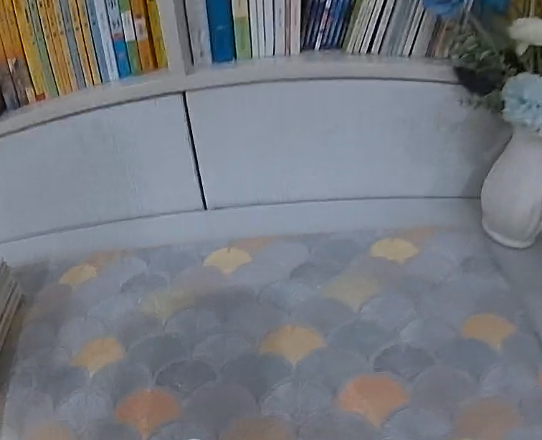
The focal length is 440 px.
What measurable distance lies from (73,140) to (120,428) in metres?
0.37

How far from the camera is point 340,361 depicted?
14.58 inches

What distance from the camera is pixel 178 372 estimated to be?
37.6 cm

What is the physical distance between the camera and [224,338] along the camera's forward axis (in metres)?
0.41

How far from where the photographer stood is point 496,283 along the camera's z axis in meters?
0.44

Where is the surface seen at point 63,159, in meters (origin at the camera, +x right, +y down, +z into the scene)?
(-0.274, -0.095, 0.545)

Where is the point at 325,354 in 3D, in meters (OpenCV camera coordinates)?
(0.048, 0.119, 0.377)

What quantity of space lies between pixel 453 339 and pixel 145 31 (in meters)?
0.50

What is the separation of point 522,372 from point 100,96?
0.55 m

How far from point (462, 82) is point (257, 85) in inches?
9.34

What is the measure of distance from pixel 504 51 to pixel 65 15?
51.9cm

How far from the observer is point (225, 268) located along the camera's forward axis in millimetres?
492

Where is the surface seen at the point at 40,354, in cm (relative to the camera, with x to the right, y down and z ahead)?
(-25.0, 12.8, 41.2)

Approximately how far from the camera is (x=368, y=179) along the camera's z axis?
0.58 metres

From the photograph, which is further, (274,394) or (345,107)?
(345,107)

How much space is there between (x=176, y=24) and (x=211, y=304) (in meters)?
0.31

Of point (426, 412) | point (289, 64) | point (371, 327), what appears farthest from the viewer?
point (289, 64)

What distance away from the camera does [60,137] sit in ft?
1.73

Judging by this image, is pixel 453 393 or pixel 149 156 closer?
pixel 453 393

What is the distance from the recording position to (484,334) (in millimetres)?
379

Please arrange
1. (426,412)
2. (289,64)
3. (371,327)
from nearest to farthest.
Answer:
(426,412), (371,327), (289,64)

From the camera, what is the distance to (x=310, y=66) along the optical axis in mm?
497

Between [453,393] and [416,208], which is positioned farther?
[416,208]
